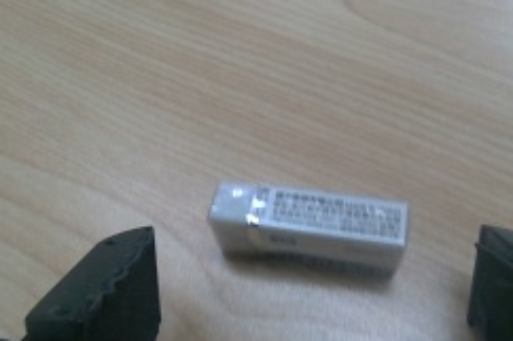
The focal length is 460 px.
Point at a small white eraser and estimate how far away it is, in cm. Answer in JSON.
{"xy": [323, 225], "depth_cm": 9.8}
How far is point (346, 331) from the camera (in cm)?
10.6
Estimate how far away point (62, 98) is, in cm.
14.7
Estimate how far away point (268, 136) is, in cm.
13.3
